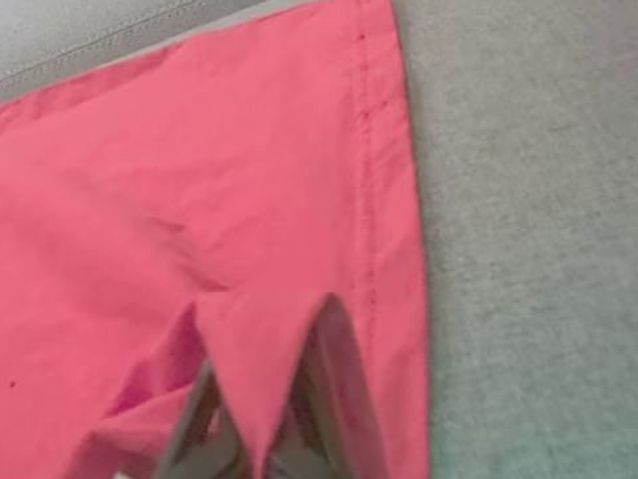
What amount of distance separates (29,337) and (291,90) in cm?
12.9

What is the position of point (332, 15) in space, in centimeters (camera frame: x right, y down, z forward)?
(0.4, -9.3, 28.4)

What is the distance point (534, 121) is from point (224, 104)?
0.115m

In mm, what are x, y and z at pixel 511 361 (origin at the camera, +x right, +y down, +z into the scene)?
(41, 26, 141)

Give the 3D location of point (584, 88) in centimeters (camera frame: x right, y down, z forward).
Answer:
(7.6, -4.3, 20.2)

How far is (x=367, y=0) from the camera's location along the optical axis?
0.914 ft

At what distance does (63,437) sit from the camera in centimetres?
14.8

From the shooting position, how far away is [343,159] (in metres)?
0.202

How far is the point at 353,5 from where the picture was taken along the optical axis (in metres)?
0.281

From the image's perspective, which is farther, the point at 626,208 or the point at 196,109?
the point at 196,109

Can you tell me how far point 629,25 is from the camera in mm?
221

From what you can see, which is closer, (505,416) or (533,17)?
(505,416)

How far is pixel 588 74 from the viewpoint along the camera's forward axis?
0.207m

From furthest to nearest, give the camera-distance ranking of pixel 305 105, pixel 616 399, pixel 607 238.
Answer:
pixel 305 105 → pixel 607 238 → pixel 616 399

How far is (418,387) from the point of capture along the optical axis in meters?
0.139

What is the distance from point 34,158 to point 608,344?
0.223 meters

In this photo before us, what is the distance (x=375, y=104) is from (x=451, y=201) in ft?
0.174

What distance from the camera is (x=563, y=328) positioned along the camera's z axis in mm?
144

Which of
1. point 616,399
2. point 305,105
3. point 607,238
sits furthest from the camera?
point 305,105

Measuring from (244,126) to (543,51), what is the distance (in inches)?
3.98

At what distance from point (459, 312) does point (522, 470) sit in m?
0.040

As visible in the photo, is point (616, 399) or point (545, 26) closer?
point (616, 399)

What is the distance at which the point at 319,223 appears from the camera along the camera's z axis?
185 millimetres
